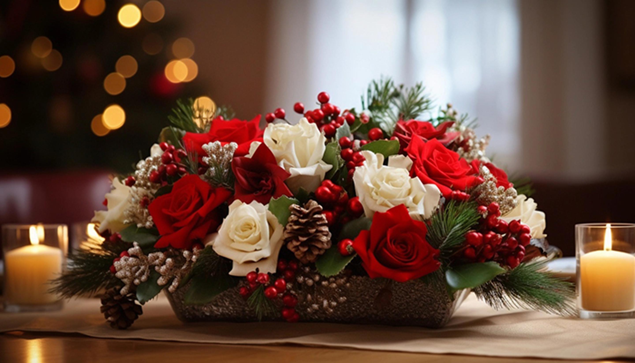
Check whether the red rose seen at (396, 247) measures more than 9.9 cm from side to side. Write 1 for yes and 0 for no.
0
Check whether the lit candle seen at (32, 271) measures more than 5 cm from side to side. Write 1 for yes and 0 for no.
1
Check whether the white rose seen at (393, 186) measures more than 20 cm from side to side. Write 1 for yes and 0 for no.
0
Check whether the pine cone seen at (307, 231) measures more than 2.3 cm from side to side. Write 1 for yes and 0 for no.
1
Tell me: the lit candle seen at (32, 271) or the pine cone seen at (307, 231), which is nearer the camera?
The pine cone, it seems.
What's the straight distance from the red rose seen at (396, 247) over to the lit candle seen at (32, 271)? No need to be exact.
48 cm
